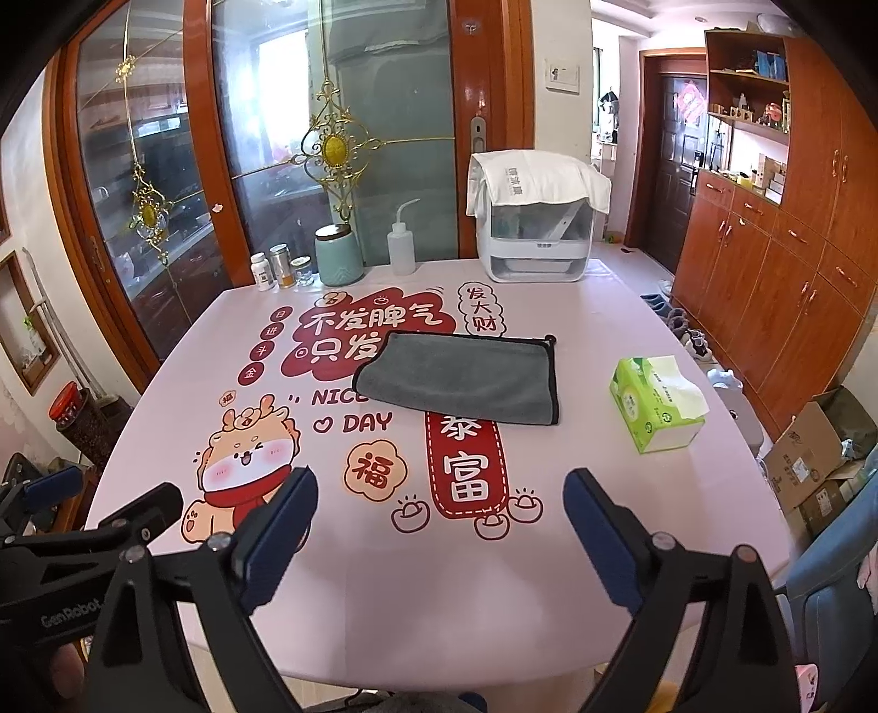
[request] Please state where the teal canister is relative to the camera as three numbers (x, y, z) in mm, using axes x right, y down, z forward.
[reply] (-235, -278, 730)
